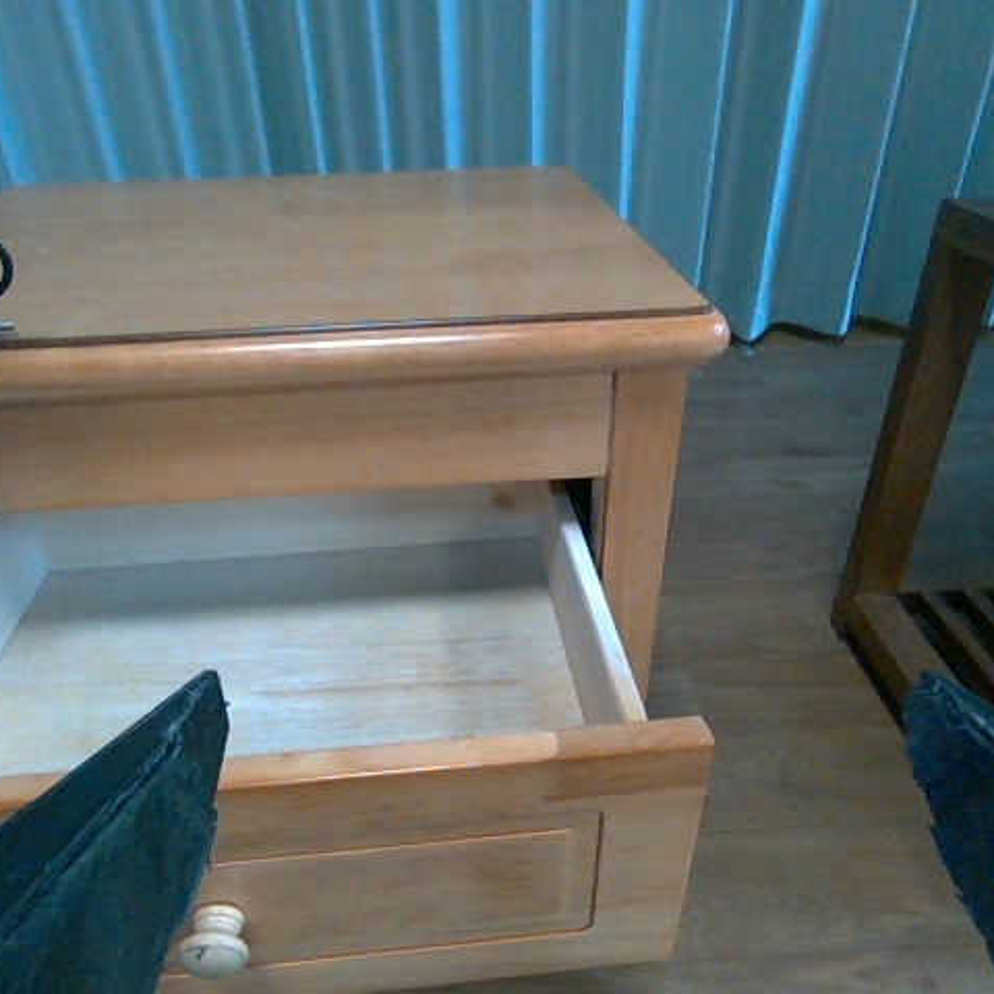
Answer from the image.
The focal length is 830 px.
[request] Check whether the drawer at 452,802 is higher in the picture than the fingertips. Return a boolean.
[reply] false
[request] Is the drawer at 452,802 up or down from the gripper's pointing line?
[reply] down
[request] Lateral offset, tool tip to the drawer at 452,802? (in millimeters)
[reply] left 20 millimeters
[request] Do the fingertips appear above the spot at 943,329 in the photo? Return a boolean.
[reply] false
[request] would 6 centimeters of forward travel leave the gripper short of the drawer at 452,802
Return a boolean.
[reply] true
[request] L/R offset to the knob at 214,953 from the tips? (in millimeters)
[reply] left 105 millimeters
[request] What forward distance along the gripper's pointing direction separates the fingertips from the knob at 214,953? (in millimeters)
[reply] 97 millimeters
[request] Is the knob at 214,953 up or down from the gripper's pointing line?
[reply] down
